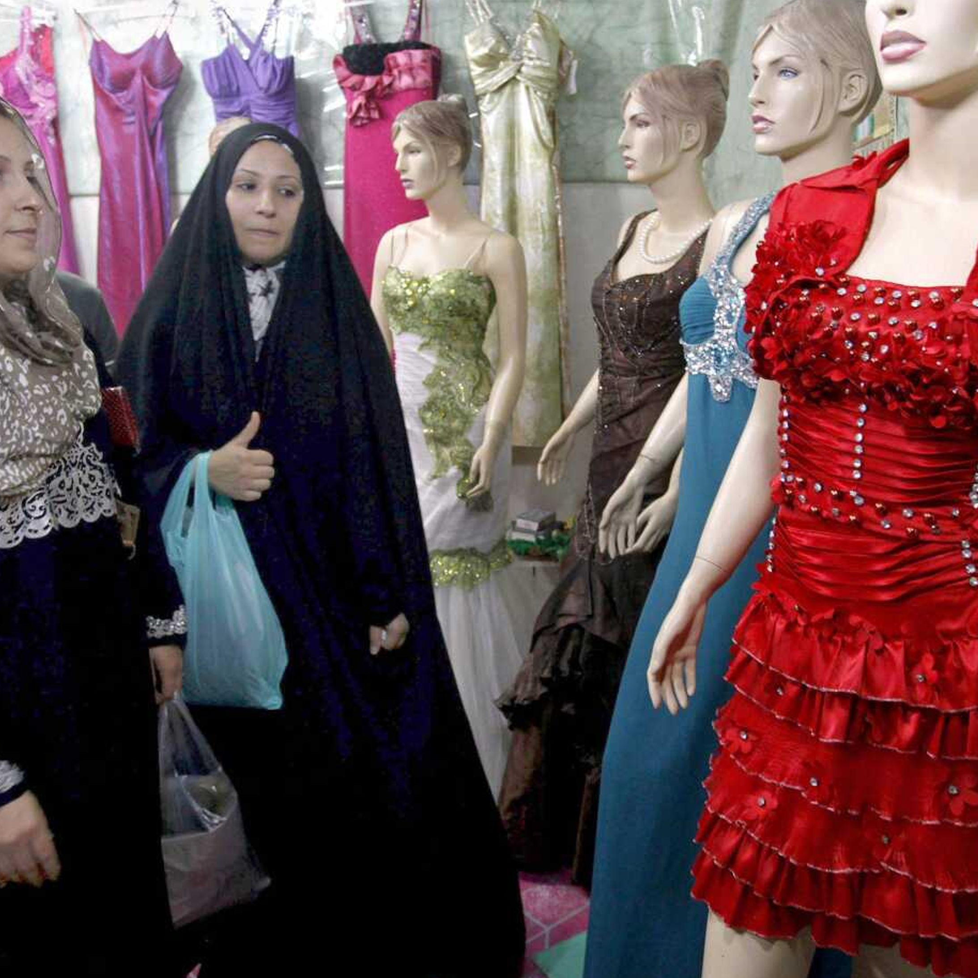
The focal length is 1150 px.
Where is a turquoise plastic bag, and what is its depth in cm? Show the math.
Location: (222, 600)
Edges: (187, 466), (249, 706)
Span in pixels = sqrt((249 - 187)**2 + (706 - 466)**2) = 248 px
Actual span ~ 40.2 cm
Distance from the camera = focal length * actual span / span in pixels = 1150 * 40.2 / 248 = 186.4 cm
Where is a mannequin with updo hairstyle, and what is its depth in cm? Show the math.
Location: (624, 423)
Edges: (542, 869), (686, 67)
Span in pixels = sqrt((686 - 542)**2 + (869 - 67)**2) = 815 px
Actual span ~ 168.0 cm
Distance from the camera = focal length * actual span / span in pixels = 1150 * 168.0 / 815 = 237.1 cm
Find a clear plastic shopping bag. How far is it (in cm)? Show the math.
Location: (199, 824)
Edges: (174, 699), (218, 910)
Span in pixels = sqrt((218 - 174)**2 + (910 - 699)**2) = 216 px
Actual span ~ 36.6 cm
Distance from the camera = focal length * actual span / span in pixels = 1150 * 36.6 / 216 = 194.9 cm
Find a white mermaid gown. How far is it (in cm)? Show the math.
Location: (443, 471)
Edges: (432, 276), (494, 790)
Span in pixels = sqrt((494 - 432)**2 + (790 - 276)**2) = 518 px
Actual span ~ 128.6 cm
Distance from the camera = focal length * actual span / span in pixels = 1150 * 128.6 / 518 = 285.5 cm
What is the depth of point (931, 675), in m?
1.220
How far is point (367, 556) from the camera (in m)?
1.964
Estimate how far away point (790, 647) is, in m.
1.303
